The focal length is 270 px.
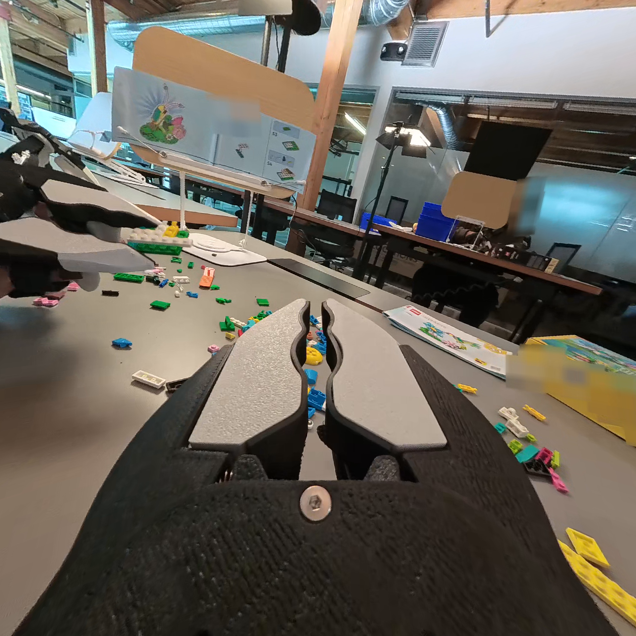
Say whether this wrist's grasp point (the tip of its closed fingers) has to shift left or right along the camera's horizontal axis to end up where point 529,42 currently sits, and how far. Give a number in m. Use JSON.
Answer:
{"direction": "right", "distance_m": 2.139}

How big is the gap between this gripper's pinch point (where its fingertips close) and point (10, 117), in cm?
81.3

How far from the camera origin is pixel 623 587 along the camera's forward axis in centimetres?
16.3

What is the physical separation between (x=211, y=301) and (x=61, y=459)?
24.8cm

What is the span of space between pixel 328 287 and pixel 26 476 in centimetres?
50.7

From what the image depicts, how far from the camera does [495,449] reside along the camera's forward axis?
0.062 m

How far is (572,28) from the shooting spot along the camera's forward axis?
2531 millimetres

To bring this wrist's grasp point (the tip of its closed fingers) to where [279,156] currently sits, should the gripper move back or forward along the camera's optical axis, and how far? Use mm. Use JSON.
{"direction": "forward", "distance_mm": 420}

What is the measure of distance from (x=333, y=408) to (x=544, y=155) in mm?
4244

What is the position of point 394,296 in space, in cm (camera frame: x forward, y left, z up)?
(65.1, -18.6, 5.2)

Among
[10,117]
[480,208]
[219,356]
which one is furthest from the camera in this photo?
[480,208]

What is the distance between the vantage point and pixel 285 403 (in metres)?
0.072

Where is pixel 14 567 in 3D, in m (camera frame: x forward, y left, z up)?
(0.108, 0.123, -0.102)

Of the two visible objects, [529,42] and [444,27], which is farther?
[444,27]

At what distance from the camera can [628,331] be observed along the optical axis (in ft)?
9.340

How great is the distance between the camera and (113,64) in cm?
483.3

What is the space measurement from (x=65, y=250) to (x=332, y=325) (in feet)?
0.672

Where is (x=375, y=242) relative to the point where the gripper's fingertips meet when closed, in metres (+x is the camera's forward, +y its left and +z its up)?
(1.927, -0.448, 0.577)

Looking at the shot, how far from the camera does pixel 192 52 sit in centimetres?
50.6

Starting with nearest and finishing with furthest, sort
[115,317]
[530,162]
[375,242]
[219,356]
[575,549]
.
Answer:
[219,356] → [575,549] → [115,317] → [530,162] → [375,242]

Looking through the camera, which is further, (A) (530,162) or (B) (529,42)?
(B) (529,42)

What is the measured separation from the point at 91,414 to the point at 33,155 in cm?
70.6

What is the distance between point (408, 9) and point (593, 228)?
121.94 inches

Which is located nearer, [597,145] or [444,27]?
[597,145]

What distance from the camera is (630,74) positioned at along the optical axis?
7.931 ft

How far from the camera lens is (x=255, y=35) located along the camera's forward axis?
12.094ft

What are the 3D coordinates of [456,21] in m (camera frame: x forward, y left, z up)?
(2.953, -1.530, 3.279)
